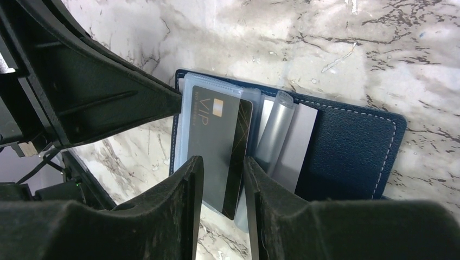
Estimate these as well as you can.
The horizontal offset in the image from the tool tip to the card holder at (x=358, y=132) is 6.7 centimetres right.
From the end effector fingertips to the grey credit card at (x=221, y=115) it is 3.0 centimetres.
